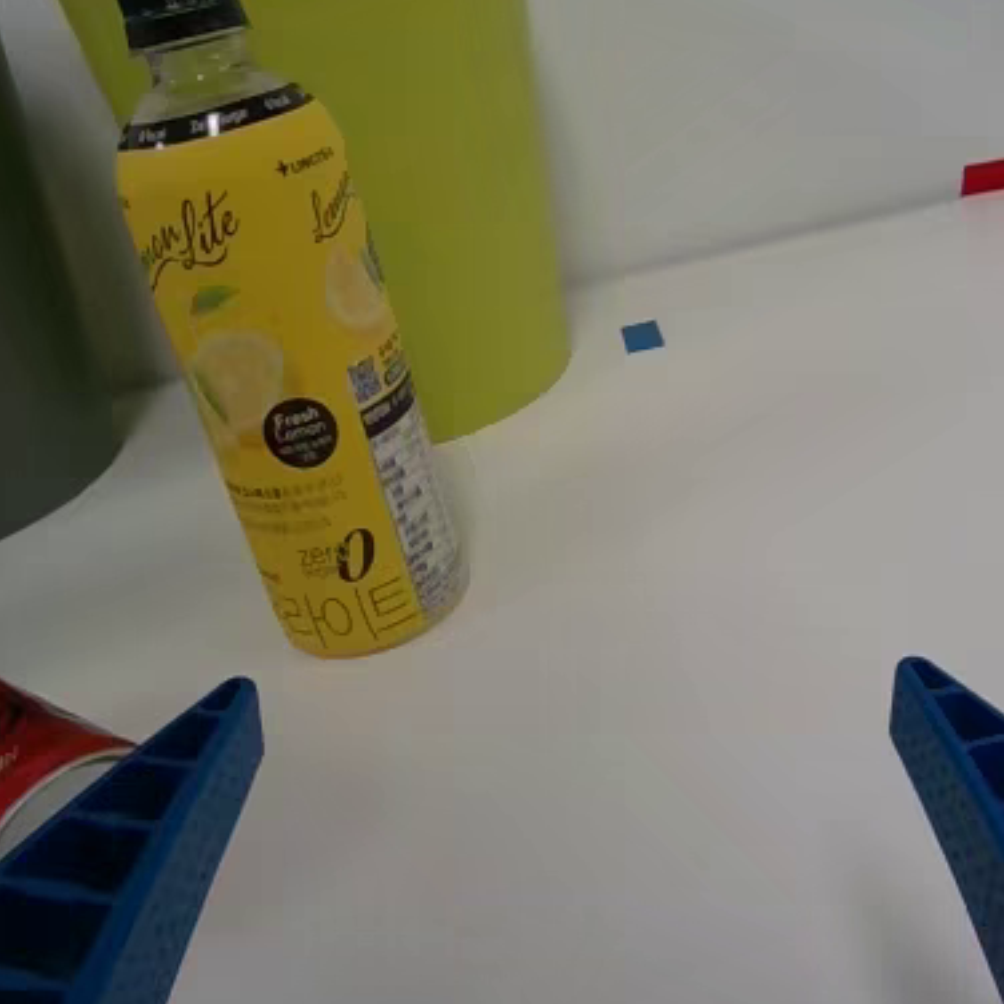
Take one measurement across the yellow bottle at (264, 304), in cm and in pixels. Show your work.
Actual span ≈ 6.1 cm
Edges: (166, 335), (378, 270)
Span in the image = √((378 - 166)² + (335 - 270)²) = 222 px
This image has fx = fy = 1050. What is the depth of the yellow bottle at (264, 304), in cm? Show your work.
Distance from the camera = focal length × actual span / span in the image = 1050 × 6.1 / 222 = 28.9 cm
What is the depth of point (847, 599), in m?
0.307
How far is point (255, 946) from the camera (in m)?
0.235
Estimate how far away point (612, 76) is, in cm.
58.4
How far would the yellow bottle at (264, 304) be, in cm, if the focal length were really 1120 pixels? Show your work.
Distance from the camera = focal length × actual span / span in the image = 1120 × 6.1 / 222 = 30.8 cm
